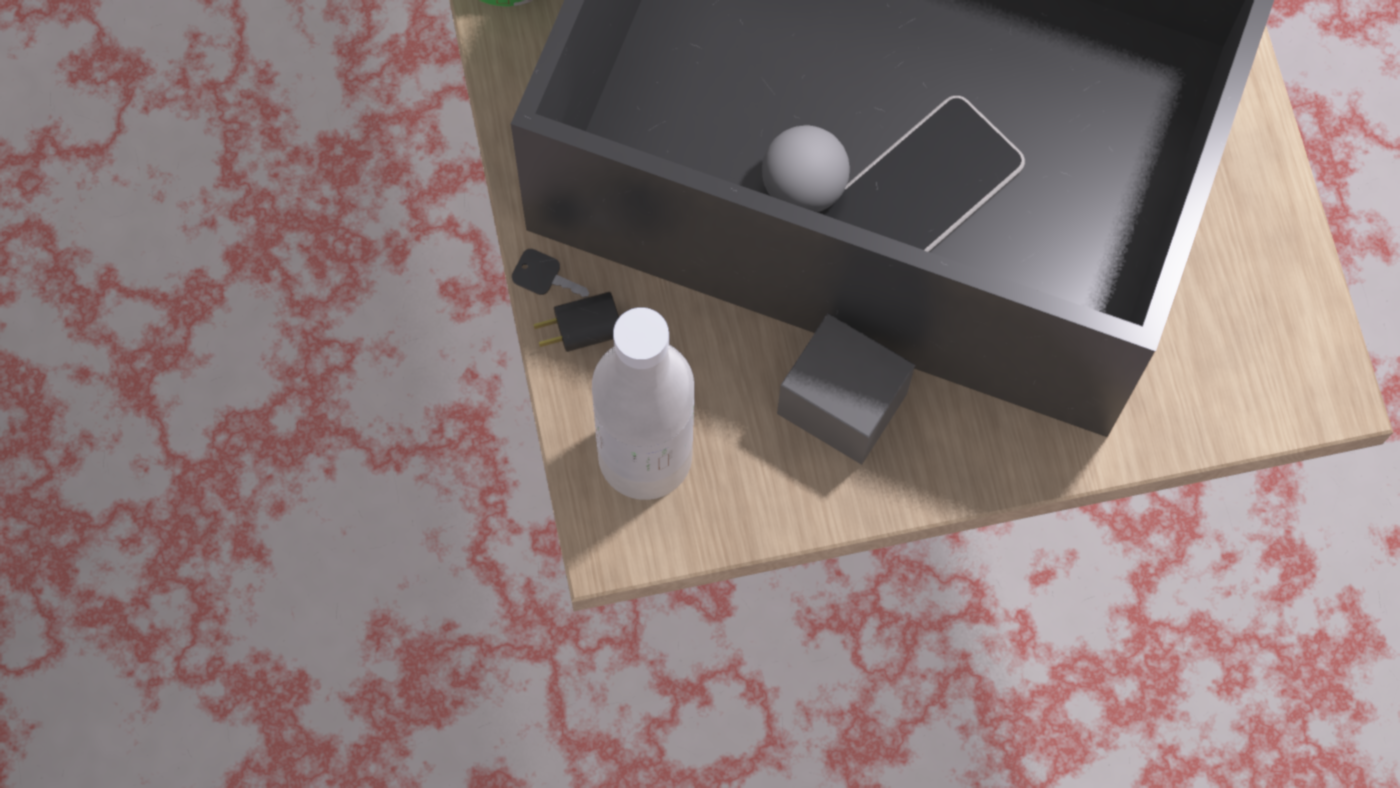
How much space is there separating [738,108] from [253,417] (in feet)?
3.307

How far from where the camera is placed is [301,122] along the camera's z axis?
265.7 cm

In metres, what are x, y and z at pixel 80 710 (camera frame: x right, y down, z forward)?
(-0.599, 0.306, 2.462)

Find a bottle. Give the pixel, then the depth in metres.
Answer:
[643, 409], 1.460 metres

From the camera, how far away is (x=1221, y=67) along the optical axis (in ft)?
5.377

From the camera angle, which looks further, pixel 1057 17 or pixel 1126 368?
pixel 1057 17

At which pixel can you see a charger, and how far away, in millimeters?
[583, 322], 1626 millimeters

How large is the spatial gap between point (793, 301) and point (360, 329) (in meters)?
1.059

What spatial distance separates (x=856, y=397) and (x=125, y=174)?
1291 millimetres

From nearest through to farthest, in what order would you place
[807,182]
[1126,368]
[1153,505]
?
[1126,368] < [807,182] < [1153,505]

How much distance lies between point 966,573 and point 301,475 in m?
0.668

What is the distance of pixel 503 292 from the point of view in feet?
8.531

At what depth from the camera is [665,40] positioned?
1707 millimetres

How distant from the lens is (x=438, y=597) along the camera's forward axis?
8.204ft

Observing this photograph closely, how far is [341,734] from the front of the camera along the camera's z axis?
2457 millimetres

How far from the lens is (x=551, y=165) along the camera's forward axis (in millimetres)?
1543

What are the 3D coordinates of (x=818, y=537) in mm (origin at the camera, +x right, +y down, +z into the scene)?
(75, 90, 1605)

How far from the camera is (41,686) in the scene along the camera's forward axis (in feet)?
8.100
